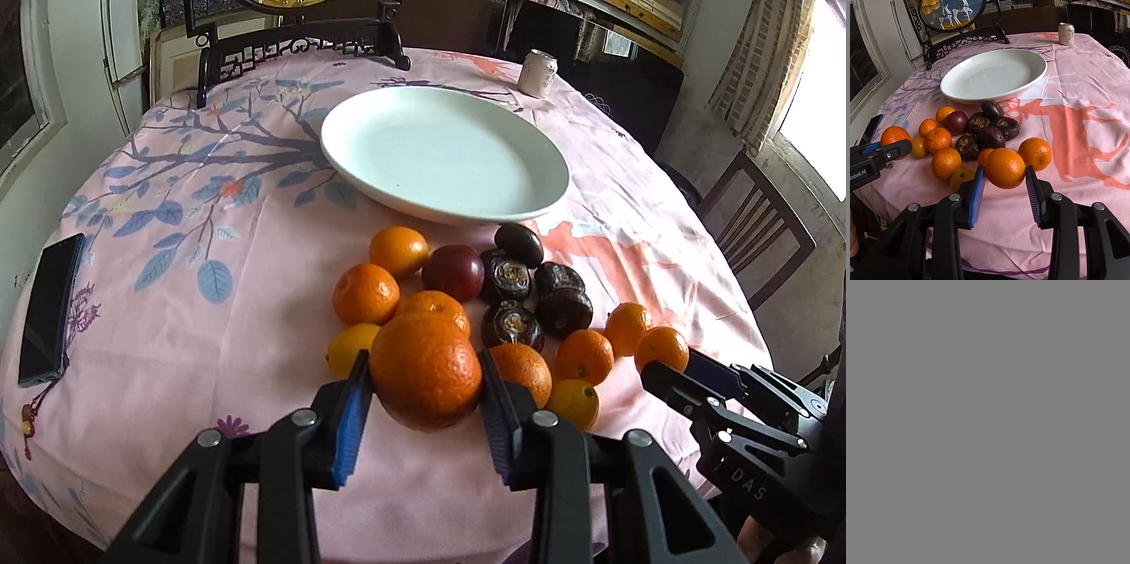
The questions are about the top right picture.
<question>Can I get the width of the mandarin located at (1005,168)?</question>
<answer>34 millimetres</answer>
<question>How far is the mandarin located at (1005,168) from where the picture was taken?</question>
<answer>109 millimetres</answer>
